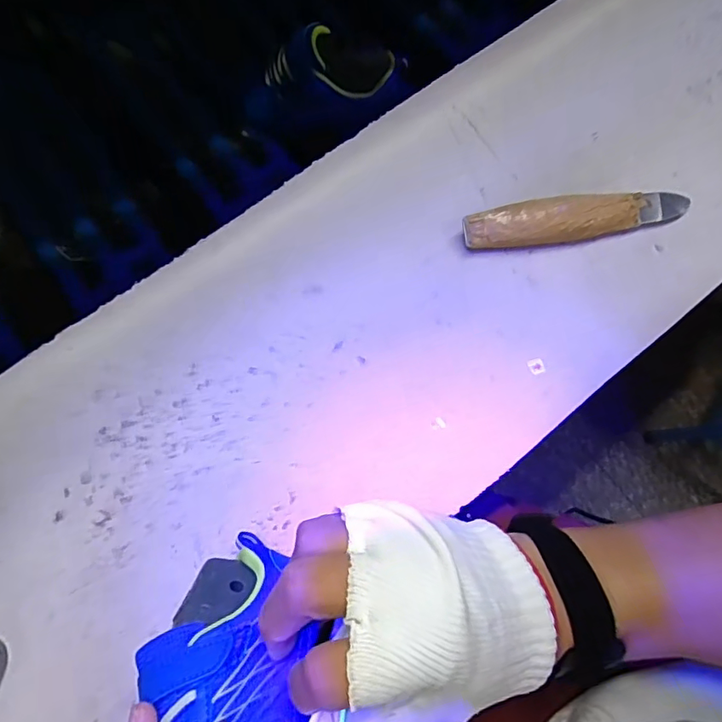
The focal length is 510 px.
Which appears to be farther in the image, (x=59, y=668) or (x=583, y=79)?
(x=583, y=79)

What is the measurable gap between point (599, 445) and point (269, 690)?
0.998 m

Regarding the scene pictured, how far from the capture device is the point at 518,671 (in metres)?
0.225

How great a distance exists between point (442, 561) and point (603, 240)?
0.277 metres

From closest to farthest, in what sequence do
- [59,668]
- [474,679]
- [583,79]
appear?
[474,679]
[59,668]
[583,79]

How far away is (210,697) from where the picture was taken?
0.223 metres

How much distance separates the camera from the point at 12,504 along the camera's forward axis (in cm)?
32.1

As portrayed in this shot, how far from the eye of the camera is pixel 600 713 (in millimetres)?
321

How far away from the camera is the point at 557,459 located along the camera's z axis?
105.0cm

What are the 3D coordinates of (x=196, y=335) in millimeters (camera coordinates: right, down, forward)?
(-113, -18, 352)

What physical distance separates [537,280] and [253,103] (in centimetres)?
29.5

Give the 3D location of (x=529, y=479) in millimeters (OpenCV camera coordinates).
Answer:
(340, 239, 1030)

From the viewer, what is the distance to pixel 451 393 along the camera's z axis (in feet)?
1.141

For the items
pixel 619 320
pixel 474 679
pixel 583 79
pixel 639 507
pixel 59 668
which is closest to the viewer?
pixel 474 679

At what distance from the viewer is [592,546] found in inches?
10.46

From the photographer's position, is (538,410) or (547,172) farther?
(547,172)

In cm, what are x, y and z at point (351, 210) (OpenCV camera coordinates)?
(-0.7, -11.2, 37.8)

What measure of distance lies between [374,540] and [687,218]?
341 mm

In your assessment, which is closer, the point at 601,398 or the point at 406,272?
the point at 406,272

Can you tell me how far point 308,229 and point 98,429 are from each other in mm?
197

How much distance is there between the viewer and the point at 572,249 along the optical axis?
373 mm

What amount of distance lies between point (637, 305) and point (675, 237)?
6.5 centimetres

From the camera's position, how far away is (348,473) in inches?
13.23
